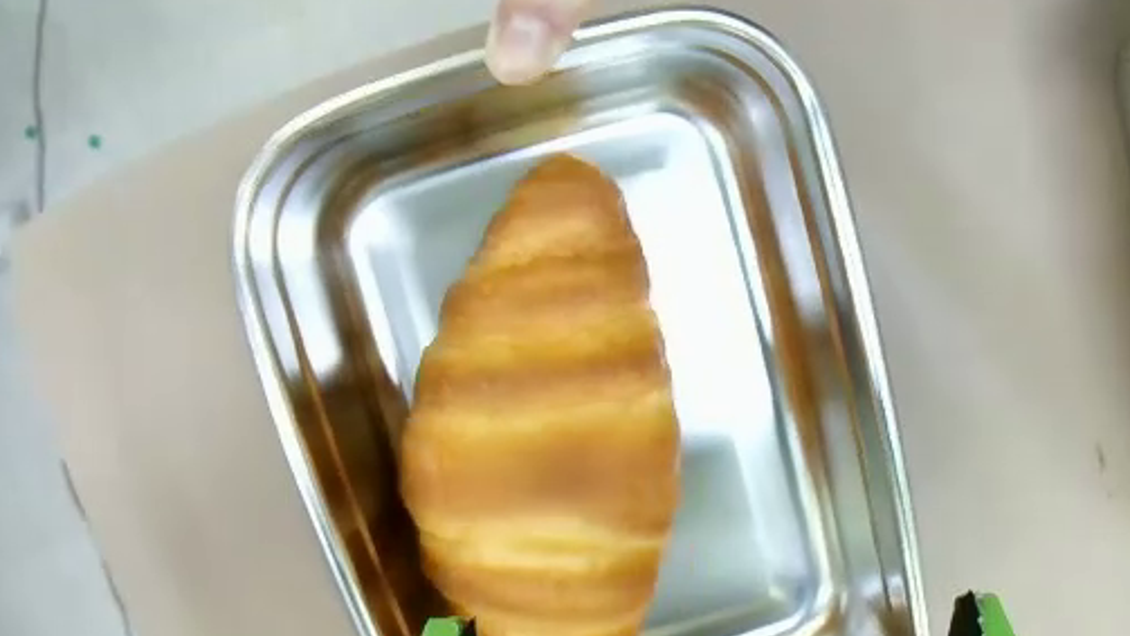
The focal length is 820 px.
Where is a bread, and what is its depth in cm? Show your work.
Pixel: (544, 425)
Edge pixels: (403, 438), (679, 438)
Span in the image = 679 - 403 = 276 px
Actual span ≈ 6.5 cm
Distance from the camera = focal length * actual span / span in the image = 820 * 6.5 / 276 = 19.3 cm
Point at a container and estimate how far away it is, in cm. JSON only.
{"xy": [879, 538], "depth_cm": 19.0}
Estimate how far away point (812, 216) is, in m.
0.176
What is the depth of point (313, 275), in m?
0.181
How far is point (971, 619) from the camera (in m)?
0.123
